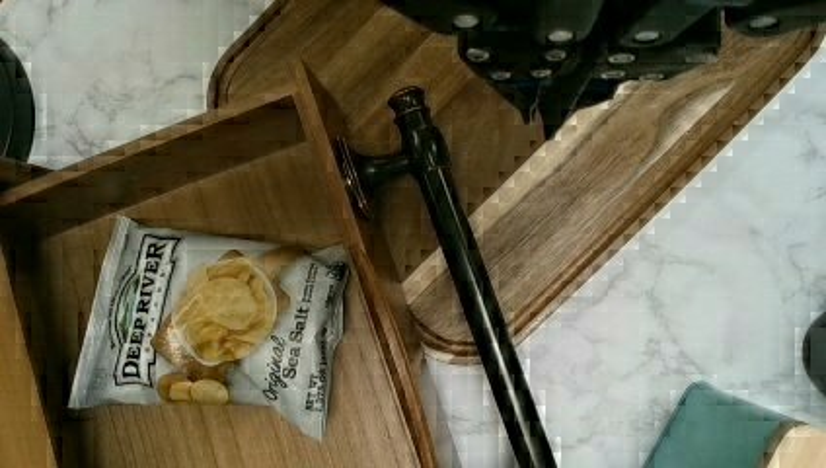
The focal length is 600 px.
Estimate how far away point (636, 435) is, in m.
0.42
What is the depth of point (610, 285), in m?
0.44
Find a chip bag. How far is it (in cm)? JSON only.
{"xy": [213, 330], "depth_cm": 38.5}
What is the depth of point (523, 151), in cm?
43.7
